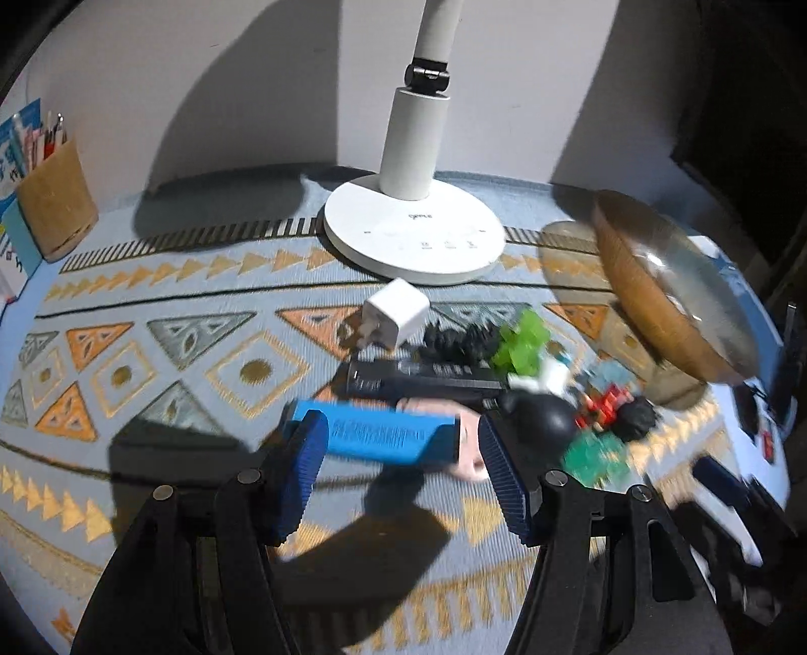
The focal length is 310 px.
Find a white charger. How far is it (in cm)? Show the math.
Location: (396, 310)
Endpoints: (358, 343), (420, 291)
Size in pixels = sqrt((420 - 358)^2 + (343 - 291)^2) = 81 px
True size: about 4.7 cm
Distance = focal length * true size / size in pixels = 310 * 4.7 / 81 = 18.0 cm
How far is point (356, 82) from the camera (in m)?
0.22
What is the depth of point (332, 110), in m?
0.24
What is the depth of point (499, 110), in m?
0.26
